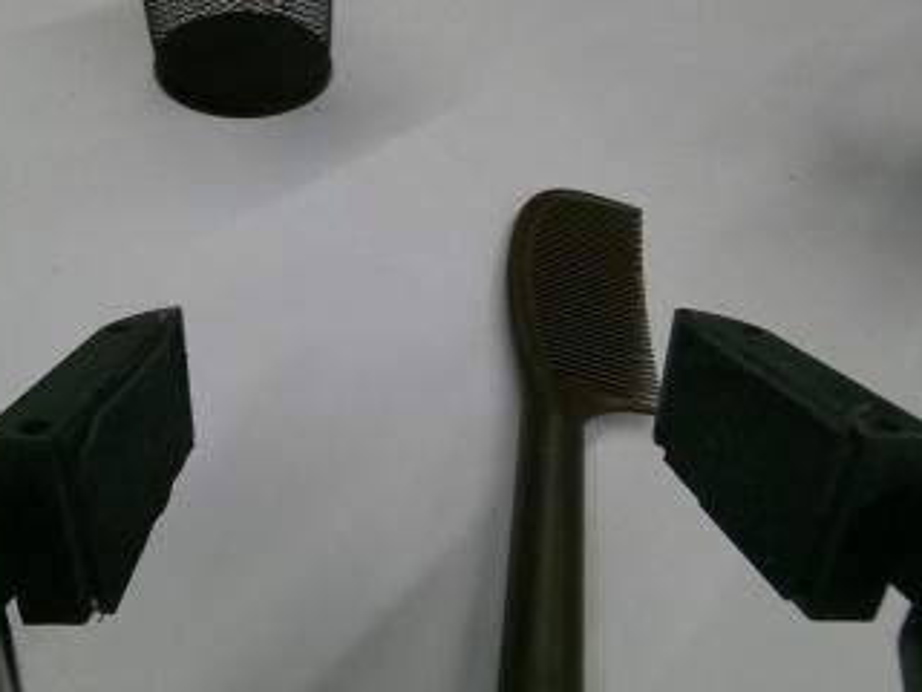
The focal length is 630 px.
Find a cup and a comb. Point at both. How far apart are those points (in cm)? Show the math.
Cup: at (240, 50), depth: about 25.3 cm
Comb: at (574, 289), depth: about 22.1 cm
Offset across the image: about 16.1 cm
Depth offset = 25.3 - 22.1 = 3.2 cm
Distance = sqrt(offset across the image^2 + depth offset^2) = sqrt(16.1^2 + 3.2^2) = 16.4 cm
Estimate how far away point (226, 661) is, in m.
0.148
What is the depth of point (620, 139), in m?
0.291
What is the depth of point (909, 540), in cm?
7.0
